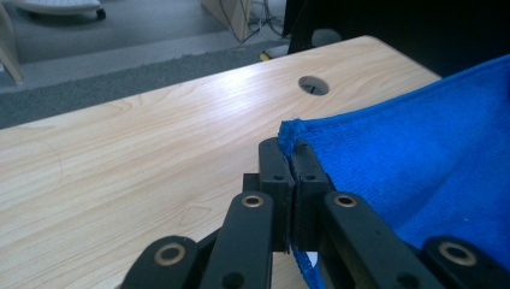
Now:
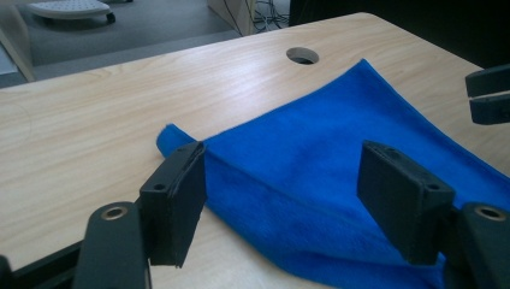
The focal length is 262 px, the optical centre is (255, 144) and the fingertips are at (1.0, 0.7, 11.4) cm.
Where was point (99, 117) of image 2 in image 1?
[126, 156]
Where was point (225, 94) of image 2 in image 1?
[246, 129]
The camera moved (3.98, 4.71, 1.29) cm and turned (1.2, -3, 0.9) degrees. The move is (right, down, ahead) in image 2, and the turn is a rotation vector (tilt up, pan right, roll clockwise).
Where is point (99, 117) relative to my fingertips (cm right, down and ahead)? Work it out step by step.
In image 1: (126, 156)
Lens distortion: small
Corrected for the turn = (126, 156) rotated by (-1.2, 3, -0.9) degrees = (143, 163)
Shift in y = 163 - 117 = 46 px
Pixels from centre = 163 - 144 = 19 px
Depth = (focal length * move down - pixels from centre * move ahead) / shift = (262 * 4.71 - 19 * 1.29) / 46 = (1234.02 - 24.51) / 46 = 1209.51 / 46 = 26.3 cm
Right of the camera: about -15.8 cm
Down from the camera: about -2.8 cm
Offset = (right, down, depth) - fingertips = (-15.8, -2.8, 26.3) - (1.0, 0.7, 11.4) = (-16.8, -3.5, 14.9) cm
If I closed now, would that point be between the fingertips? no
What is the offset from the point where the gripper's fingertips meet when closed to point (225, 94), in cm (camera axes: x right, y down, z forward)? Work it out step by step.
In image 1: (246, 129)
Lens distortion: small
Corrected for the turn = (246, 129) rotated by (-1.2, 3, -0.9) degrees = (260, 135)
Shift in y = 135 - 94 = 41 px
Pixels from centre = 135 - 144 = -9 px
Depth = (focal length * move down - pixels from centre * move ahead) / shift = (262 * 4.71 - (-9) * 1.29) / 41 = (1234.02 - (-11.61)) / 41 = 1245.63 / 41 = 30.4 cm
Right of the camera = (x - centre x) * depth / focal length = (225 - 255) * 30.4 / 262 = -3.5 cm
Down from the camera = (y - centre y) * depth / focal length = (94 - 144) * 30.4 / 262 = -5.8 cm
Offset = (right, down, depth) - fingertips = (-3.5, -5.8, 30.4) - (1.0, 0.7, 11.4) = (-4.5, -6.5, 19.0) cm
If I closed now, would that point be between the fingertips? no
